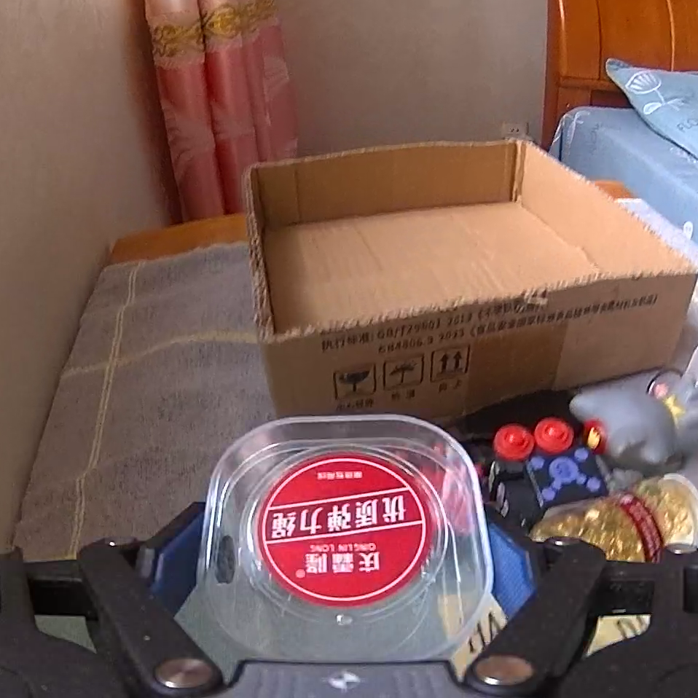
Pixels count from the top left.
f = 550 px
For the cardboard box @ (444,281) to reach the red round label, which depth direction relative to the camera is needed: farther or closer?
A) farther B) closer
-> B
Which way, up or down in the image, would the cardboard box @ (444,281) have to slide to end up at the red round label?
A) down B) up
-> A
With an aperture of 7.2 centimeters, is the gripper too narrow for the red round label?
A) No B) Yes
-> A
